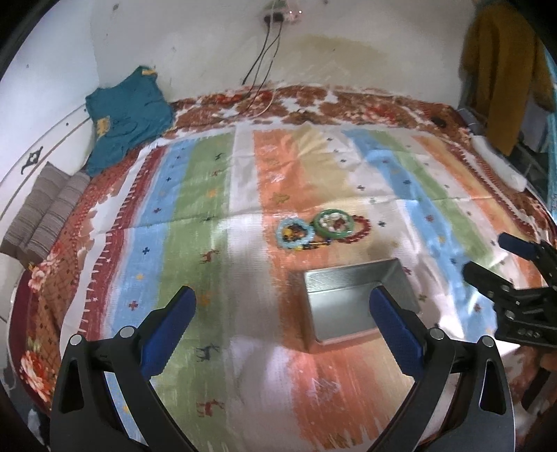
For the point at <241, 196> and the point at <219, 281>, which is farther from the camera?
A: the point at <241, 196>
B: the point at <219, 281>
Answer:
A
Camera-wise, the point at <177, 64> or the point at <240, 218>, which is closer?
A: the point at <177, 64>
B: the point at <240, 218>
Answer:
B
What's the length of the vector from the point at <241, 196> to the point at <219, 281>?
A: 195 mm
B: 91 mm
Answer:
A
